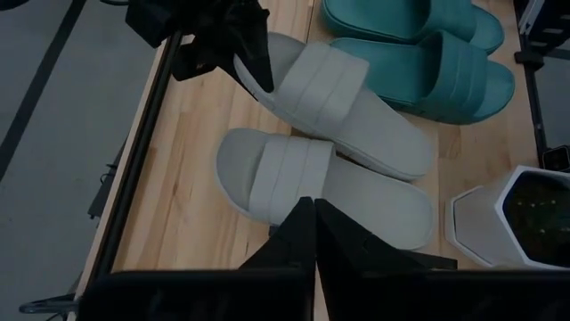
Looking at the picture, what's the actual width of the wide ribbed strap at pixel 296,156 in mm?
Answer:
70 mm.
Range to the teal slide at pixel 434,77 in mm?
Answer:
363 mm.
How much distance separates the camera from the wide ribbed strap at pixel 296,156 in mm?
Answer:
303 mm.
